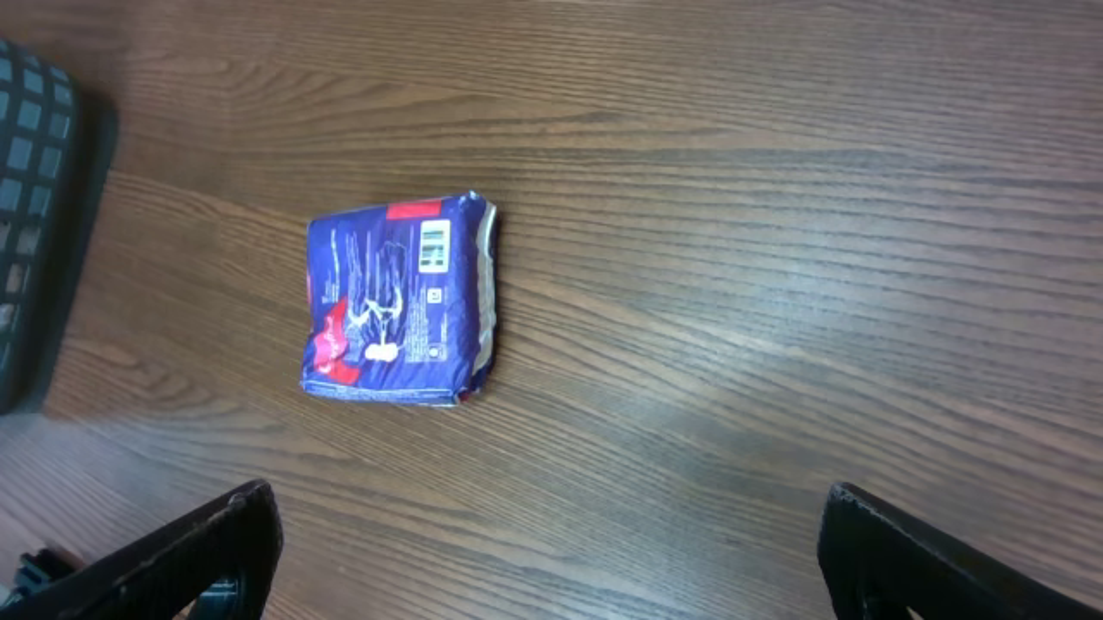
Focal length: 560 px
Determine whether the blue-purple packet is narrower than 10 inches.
Yep.
